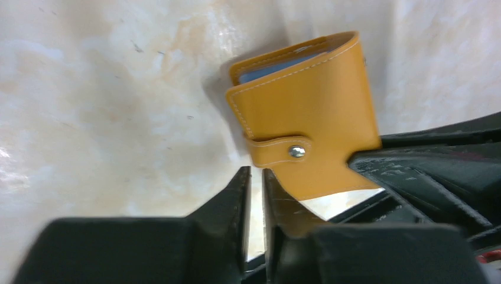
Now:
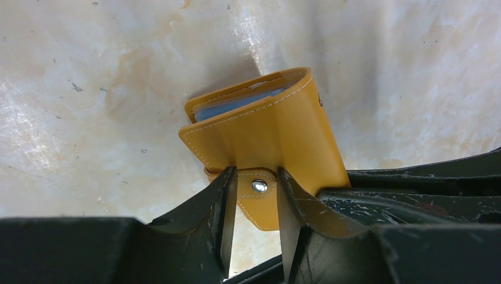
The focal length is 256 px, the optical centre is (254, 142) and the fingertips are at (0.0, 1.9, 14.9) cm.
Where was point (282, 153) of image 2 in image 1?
[321, 117]
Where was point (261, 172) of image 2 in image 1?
[299, 138]
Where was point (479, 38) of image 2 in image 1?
[468, 35]
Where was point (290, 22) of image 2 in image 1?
[322, 5]
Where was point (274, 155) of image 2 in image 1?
[313, 119]
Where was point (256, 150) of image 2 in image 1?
[296, 113]
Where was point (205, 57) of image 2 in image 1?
[252, 30]
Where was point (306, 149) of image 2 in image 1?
[345, 111]
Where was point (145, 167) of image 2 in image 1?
[189, 134]
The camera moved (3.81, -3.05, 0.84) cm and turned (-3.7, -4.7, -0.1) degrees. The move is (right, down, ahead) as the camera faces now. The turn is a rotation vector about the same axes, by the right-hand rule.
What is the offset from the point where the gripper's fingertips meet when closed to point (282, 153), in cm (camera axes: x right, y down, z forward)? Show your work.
Same point in image 1: (321, 117)
Lens distortion: small
Corrected for the turn = (321, 117) rotated by (3.7, 4.7, 0.1) degrees = (345, 99)
Parallax in x = 345 - 282 = 63 px
Pixels from centre = 345 - 254 = 91 px
Depth = (focal length × move right - pixels from centre × move ahead) / parallax = (256 × 3.81 - 91 × 0.84) / 63 = (975.36 - 76.44) / 63 = 898.92 / 63 = 14.3 cm
Right of the camera = (x - centre x) × depth / focal length = (282 - 254) × 14.3 / 256 = 1.6 cm
Down from the camera = (y - centre y) × depth / focal length = (153 - 142) × 14.3 / 256 = 0.6 cm
Offset = (right, down, depth) - fingertips = (1.6, 0.6, 14.3) - (0.0, 1.9, 14.9) = (1.6, -1.3, -0.6) cm
Between the fingers? maybe
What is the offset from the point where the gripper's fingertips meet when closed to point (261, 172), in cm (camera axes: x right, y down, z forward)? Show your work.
Same point in image 1: (299, 138)
Lens distortion: small
Corrected for the turn = (299, 138) rotated by (3.7, 4.7, 0.1) degrees = (321, 121)
Parallax in x = 321 - 261 = 60 px
Pixels from centre = 321 - 254 = 67 px
Depth = (focal length × move right - pixels from centre × move ahead) / parallax = (256 × 3.81 - 67 × 0.84) / 60 = (975.36 - 56.28) / 60 = 919.08 / 60 = 15.3 cm
Right of the camera = (x - centre x) × depth / focal length = (261 - 254) × 15.3 / 256 = 0.4 cm
Down from the camera = (y - centre y) × depth / focal length = (172 - 142) × 15.3 / 256 = 1.8 cm
Offset = (right, down, depth) - fingertips = (0.4, 1.8, 15.3) - (0.0, 1.9, 14.9) = (0.4, -0.1, 0.4) cm
Between the fingers? yes
